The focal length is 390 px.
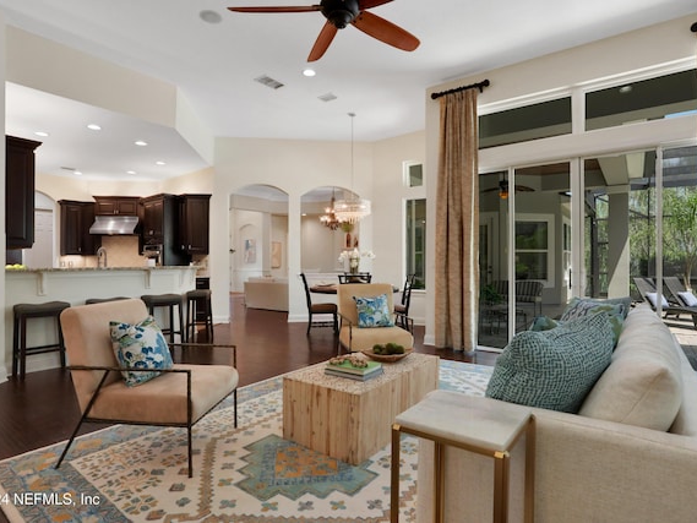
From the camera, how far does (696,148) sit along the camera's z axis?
4010 mm

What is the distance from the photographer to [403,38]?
9.93 ft

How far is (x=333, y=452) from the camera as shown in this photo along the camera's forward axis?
7.83ft

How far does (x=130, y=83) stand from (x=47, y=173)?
4.68 meters

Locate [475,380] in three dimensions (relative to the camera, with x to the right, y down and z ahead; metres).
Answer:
(1.28, 1.19, 3.94)

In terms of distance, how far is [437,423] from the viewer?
1.28 meters

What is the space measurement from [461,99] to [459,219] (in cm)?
162

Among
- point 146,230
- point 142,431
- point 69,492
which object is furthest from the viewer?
point 146,230

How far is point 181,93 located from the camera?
18.9ft

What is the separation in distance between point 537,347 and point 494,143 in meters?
4.52

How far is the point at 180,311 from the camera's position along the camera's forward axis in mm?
5716

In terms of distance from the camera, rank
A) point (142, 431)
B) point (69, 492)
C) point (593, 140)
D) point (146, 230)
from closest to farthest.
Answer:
point (69, 492) → point (142, 431) → point (593, 140) → point (146, 230)

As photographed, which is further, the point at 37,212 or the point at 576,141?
the point at 37,212

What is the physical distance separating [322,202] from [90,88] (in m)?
8.08

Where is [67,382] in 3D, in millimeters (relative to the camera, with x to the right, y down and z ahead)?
(-2739, 1186, 3914)

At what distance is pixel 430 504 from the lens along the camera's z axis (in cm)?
140

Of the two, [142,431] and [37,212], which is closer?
[142,431]

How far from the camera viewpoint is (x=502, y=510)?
3.70 feet

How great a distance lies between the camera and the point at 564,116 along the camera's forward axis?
4.74m

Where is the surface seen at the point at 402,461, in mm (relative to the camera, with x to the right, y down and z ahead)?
(328, 1207, 2376)

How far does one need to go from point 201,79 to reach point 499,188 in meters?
4.29

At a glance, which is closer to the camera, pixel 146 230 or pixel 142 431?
pixel 142 431

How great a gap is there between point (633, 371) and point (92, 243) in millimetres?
10011
